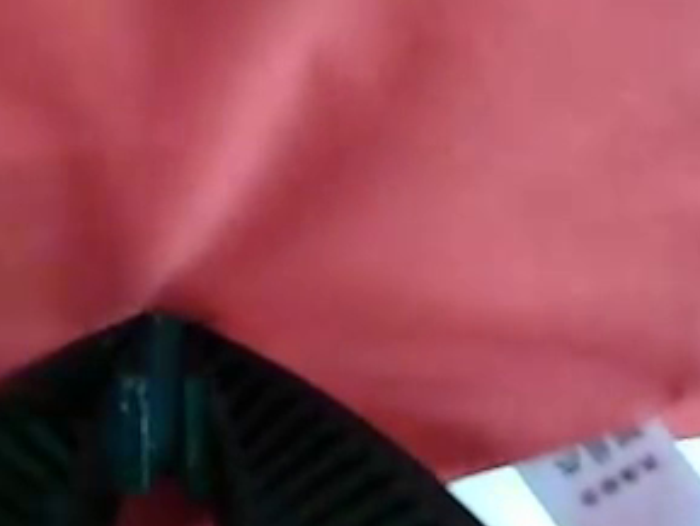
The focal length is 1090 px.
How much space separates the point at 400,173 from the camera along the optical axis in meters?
0.125

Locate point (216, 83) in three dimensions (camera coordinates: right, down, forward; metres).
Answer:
(-0.014, -0.019, 0.113)

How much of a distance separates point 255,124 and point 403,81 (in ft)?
0.056

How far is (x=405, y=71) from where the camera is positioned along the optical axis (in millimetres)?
119

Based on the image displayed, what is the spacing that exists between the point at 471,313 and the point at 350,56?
0.124 ft

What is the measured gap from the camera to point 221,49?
11.1 centimetres

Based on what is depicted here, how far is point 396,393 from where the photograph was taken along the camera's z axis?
0.140 m

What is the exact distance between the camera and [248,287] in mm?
127

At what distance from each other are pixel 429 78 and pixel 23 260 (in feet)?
0.160

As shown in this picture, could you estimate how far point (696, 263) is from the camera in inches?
5.60

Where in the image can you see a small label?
(623, 483)

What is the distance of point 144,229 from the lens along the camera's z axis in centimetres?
12.0

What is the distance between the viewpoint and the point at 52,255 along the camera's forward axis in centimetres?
11.8

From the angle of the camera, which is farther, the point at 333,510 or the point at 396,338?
the point at 396,338

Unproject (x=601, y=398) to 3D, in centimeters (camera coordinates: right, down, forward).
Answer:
(3.2, 1.7, 14.9)
